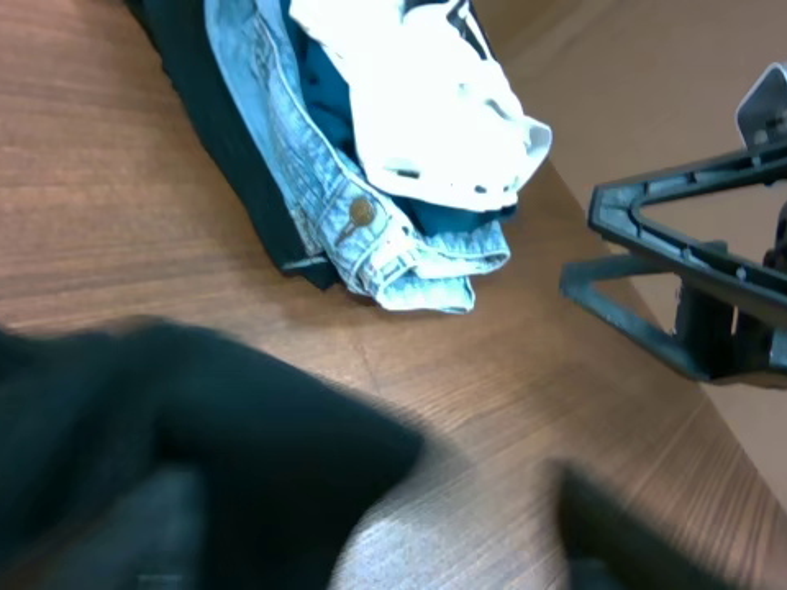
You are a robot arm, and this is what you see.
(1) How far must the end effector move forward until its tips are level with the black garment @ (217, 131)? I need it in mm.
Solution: Something like 301 millimeters.
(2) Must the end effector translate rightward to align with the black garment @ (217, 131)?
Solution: no
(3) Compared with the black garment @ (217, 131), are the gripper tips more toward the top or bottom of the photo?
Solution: The gripper tips are nearer the bottom of the photo than the black garment @ (217, 131).
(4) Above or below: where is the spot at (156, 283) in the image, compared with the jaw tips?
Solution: The spot at (156, 283) appears above the jaw tips in the image.
